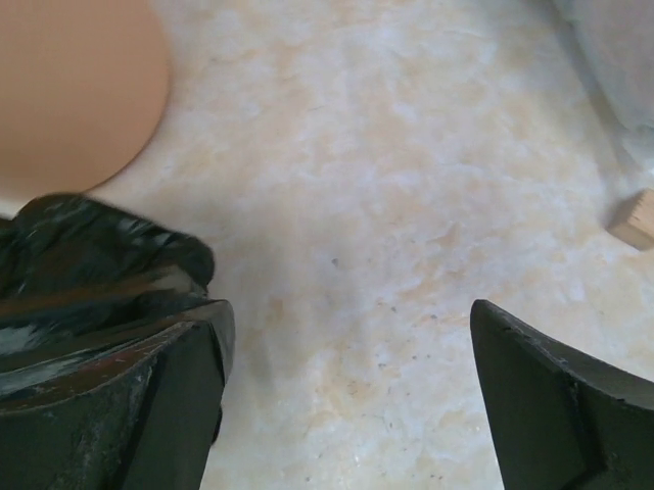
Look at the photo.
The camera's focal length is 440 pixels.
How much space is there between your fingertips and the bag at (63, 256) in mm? 154 mm
